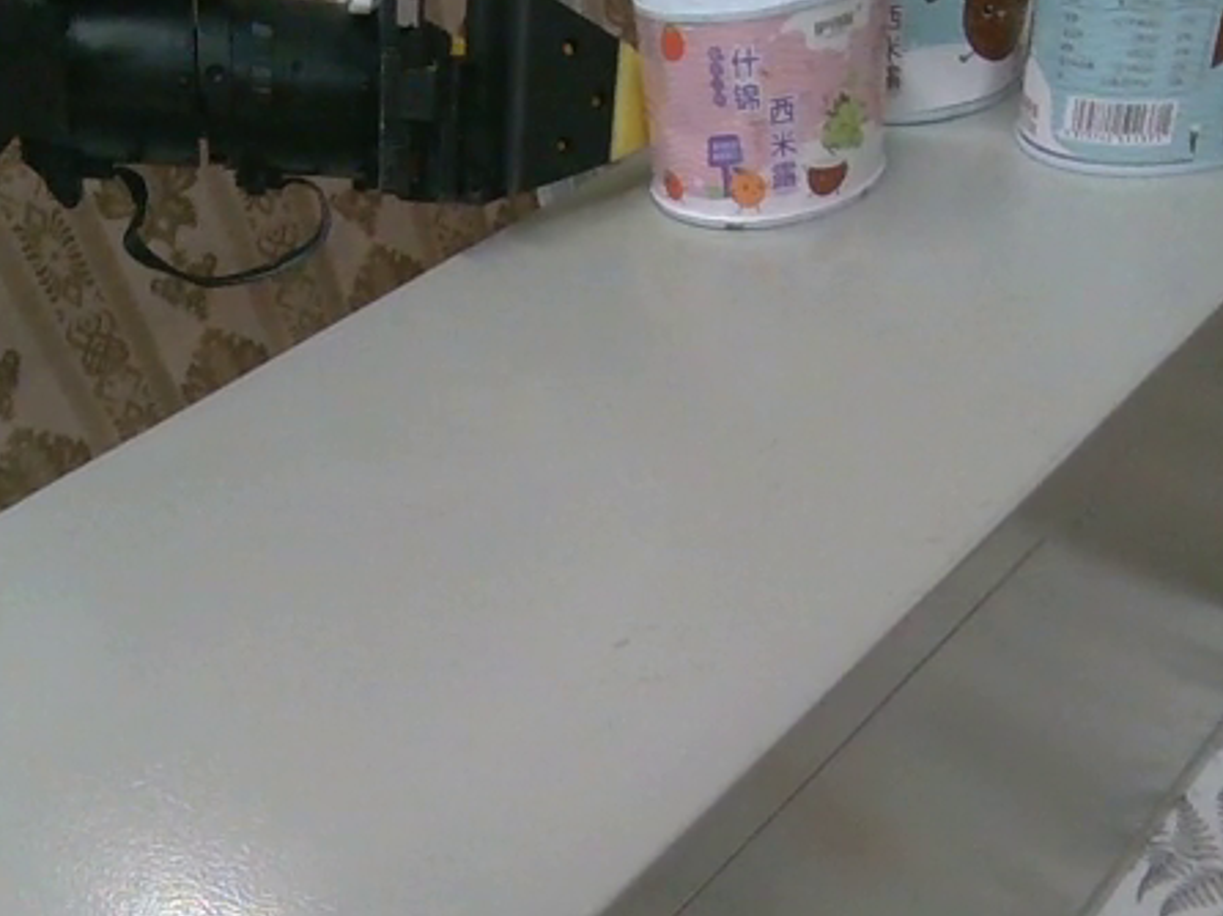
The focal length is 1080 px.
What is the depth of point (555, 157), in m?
0.34
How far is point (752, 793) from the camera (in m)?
0.18
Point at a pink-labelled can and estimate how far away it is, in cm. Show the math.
Position in the image: (763, 50)
Endpoints: (648, 91), (884, 91)
Size in pixels = 884 − 648 = 236 px
True size ≈ 7.0 cm
Distance = focal length × true size / size in pixels = 1080 × 7.0 / 236 = 32.0 cm
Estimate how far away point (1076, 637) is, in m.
0.29
